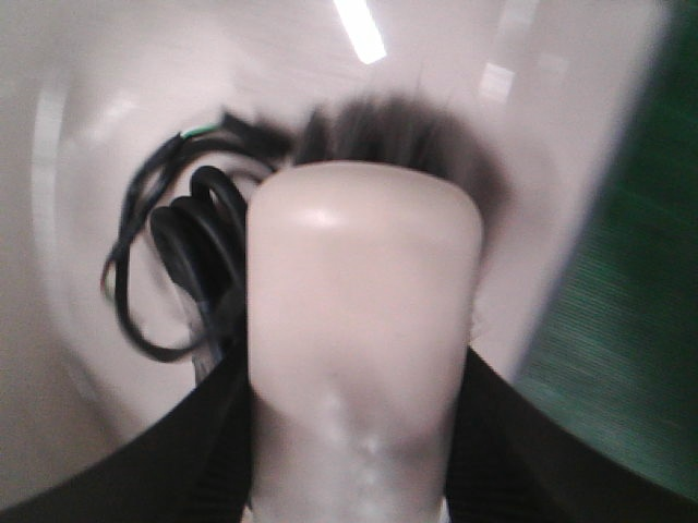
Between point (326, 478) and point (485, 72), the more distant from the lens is point (485, 72).
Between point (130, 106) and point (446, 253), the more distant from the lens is point (130, 106).
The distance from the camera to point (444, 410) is 10.2cm.
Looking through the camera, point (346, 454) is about 9.9cm away.
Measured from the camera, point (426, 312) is 9.5cm away.
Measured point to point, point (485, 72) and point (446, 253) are 6.4cm apart.
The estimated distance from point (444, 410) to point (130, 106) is 13.5cm.
